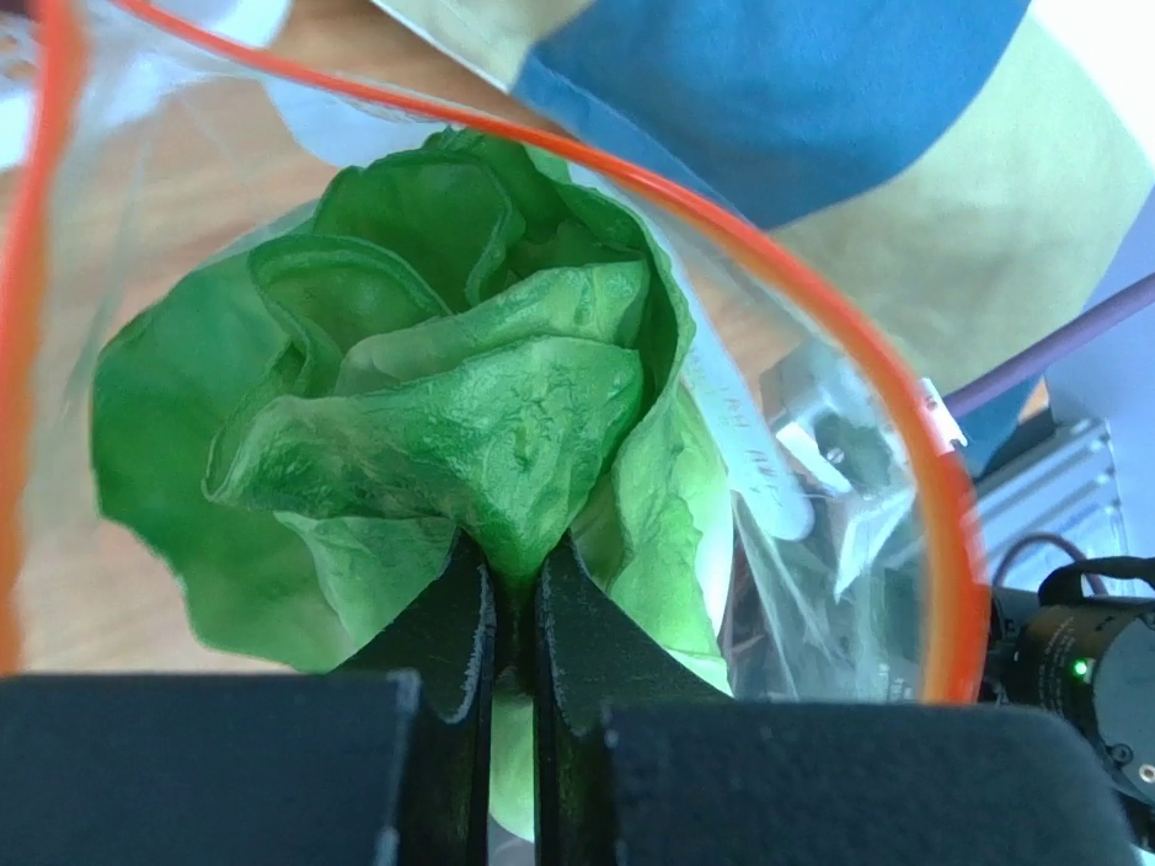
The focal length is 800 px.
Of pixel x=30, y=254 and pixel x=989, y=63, pixel x=30, y=254 is lower.
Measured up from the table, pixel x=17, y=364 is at 0.00 meters.
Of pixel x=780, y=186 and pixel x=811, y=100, pixel x=811, y=100 is higher.
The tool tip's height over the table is 0.24 meters.
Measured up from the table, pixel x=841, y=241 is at 0.07 meters.
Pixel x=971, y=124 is 0.14 meters above the table.
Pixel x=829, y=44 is 0.13 meters above the table.
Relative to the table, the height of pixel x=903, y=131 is 0.13 meters.
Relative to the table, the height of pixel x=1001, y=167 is 0.13 meters.
